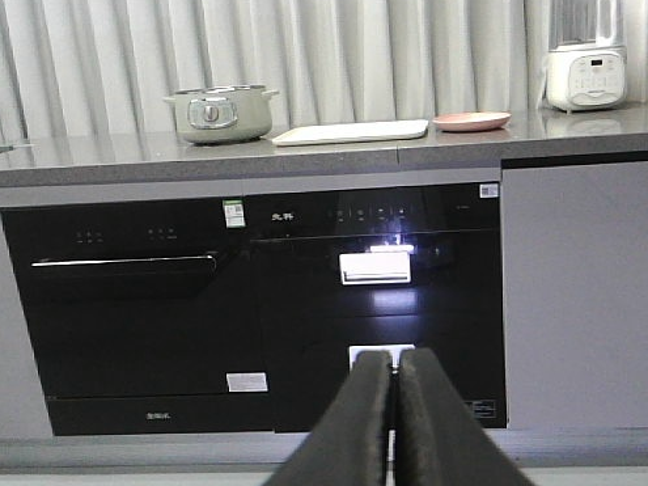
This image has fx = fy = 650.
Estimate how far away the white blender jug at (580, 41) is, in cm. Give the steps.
Real size ≈ 21.4 cm
Opposite edges: (550, 43), (625, 40)
Size in pixels = √((625 - 550)² + (43 - 40)²) = 75 px
Depth = focal length · real size / size in pixels = 650 · 21.4 / 75 = 185.5 cm
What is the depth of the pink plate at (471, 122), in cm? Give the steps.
Real size ≈ 18.3 cm
Opposite edges: (435, 124), (509, 120)
Size in pixels = √((509 - 435)² + (124 - 120)²) = 74 px
Depth = focal length · real size / size in pixels = 650 · 18.3 / 74 = 160.7 cm
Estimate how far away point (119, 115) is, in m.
2.13
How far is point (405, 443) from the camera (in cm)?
9.7
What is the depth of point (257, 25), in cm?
197.9
